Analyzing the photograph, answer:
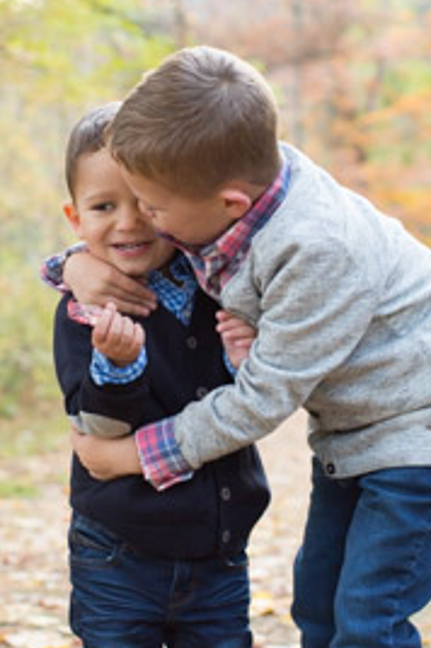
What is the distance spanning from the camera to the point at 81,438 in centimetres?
267

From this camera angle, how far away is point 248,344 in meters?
2.60

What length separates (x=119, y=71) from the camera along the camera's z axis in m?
9.88

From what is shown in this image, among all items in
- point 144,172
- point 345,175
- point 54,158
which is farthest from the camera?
point 345,175

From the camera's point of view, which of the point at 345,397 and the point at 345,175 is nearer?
the point at 345,397

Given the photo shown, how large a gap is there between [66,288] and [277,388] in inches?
18.9

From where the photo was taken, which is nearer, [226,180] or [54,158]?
[226,180]

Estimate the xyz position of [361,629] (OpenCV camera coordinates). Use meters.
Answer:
(0.25, 0.53, 2.63)

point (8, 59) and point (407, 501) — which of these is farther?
point (8, 59)

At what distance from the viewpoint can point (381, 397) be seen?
2.63 meters

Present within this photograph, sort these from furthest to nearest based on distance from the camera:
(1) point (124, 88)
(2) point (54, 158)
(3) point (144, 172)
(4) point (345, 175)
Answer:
(4) point (345, 175), (2) point (54, 158), (1) point (124, 88), (3) point (144, 172)

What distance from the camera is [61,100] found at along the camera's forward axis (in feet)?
36.9

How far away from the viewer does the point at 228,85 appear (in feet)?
8.04

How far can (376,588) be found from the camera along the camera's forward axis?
264 centimetres

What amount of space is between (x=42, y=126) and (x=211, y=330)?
10.7 m

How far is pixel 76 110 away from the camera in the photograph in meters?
12.6

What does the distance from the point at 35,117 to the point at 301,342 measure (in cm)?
1087

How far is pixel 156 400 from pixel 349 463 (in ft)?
1.19

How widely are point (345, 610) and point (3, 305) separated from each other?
793 cm

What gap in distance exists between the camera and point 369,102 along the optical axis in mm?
21480

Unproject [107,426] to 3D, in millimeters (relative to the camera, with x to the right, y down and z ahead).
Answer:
(-191, 181, 2637)

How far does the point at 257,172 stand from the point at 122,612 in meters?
0.83

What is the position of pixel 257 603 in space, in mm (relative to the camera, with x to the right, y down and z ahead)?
(144, 957, 5166)
